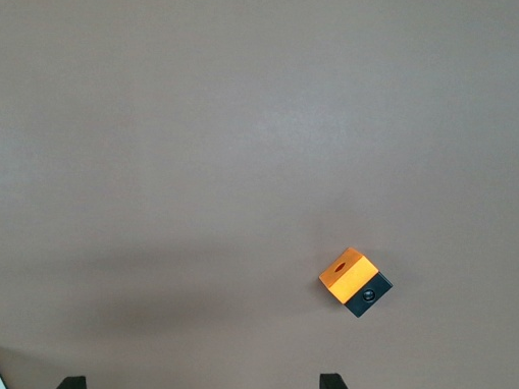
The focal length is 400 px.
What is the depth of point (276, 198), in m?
0.634
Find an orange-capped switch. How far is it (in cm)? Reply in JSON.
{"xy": [353, 278], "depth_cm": 57.5}
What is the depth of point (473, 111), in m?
0.607
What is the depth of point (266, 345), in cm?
67.2
